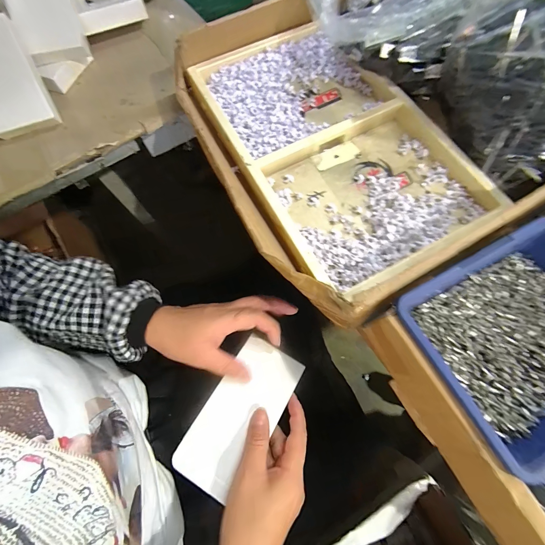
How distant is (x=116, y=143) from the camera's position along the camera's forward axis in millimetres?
329

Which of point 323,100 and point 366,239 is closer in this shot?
point 366,239

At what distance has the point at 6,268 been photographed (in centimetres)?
26.1

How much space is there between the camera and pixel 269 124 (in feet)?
0.989

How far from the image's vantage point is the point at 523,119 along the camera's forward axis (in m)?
0.227

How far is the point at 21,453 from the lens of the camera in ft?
0.538

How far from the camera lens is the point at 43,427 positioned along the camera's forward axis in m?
0.178

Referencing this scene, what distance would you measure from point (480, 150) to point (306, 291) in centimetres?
21.7

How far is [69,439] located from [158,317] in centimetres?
11.1

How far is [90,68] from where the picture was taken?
1.255 feet

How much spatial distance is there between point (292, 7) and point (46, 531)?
0.510 metres

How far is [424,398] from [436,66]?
1.054 feet

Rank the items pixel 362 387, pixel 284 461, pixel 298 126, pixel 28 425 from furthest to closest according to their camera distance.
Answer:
pixel 362 387 → pixel 298 126 → pixel 284 461 → pixel 28 425

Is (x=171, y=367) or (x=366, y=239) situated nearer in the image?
(x=366, y=239)

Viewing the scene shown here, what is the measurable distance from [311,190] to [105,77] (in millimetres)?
353

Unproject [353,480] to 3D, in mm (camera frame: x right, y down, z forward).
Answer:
(182, 467, 609)

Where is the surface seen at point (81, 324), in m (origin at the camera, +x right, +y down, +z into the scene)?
(-0.184, 0.050, 0.261)

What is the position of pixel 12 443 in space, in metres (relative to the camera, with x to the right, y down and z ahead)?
(-0.156, 0.103, 0.163)

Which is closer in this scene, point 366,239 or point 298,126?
point 366,239

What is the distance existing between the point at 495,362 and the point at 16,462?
32.2cm

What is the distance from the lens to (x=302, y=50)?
33.7 centimetres

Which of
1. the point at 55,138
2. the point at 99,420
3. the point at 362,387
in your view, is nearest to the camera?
the point at 99,420

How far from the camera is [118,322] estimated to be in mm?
248
